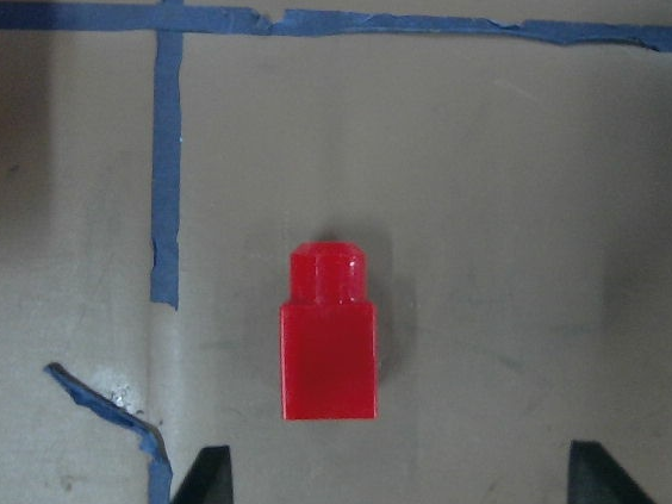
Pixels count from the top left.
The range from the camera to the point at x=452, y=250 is 8.2 inches.
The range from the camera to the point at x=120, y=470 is 8.3 inches.
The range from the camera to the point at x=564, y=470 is 8.3 inches.
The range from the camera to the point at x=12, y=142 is 8.2 inches.
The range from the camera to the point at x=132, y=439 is 8.2 inches.
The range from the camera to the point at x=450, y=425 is 8.3 inches.
